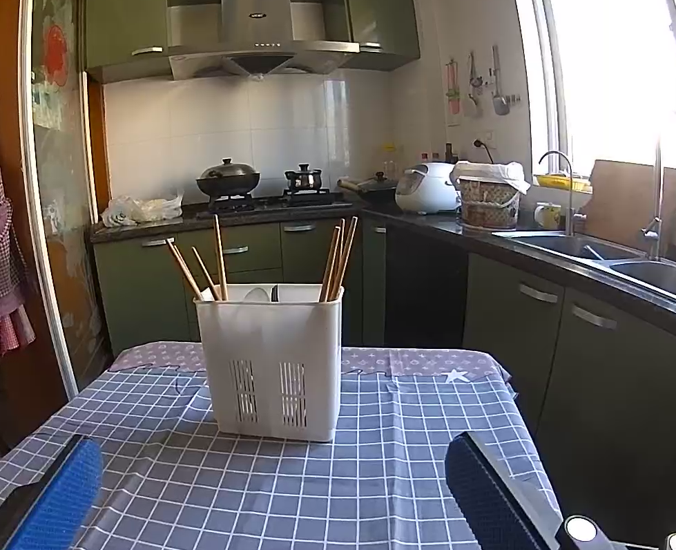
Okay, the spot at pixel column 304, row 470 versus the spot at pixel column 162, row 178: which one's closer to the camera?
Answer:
The spot at pixel column 304, row 470
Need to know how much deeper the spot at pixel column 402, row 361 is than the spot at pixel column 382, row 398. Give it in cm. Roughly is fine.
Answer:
11 centimeters
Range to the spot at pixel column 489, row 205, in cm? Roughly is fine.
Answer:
131 centimeters
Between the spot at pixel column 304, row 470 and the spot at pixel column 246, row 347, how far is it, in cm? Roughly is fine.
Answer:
13 centimeters
